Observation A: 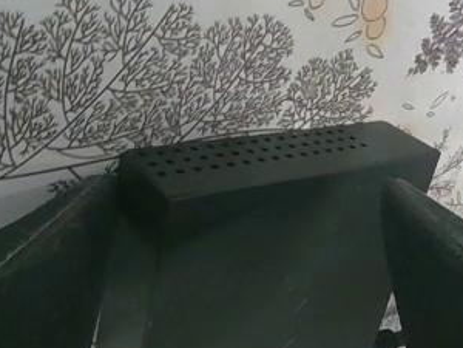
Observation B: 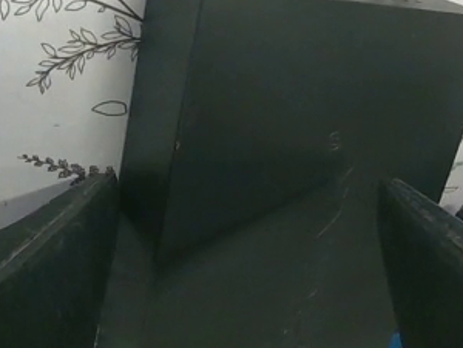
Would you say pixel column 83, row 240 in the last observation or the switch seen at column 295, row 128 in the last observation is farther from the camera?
switch seen at column 295, row 128 in the last observation
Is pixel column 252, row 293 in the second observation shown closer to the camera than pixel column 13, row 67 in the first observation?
No
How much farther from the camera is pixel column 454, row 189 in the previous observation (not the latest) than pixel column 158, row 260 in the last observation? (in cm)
12.0
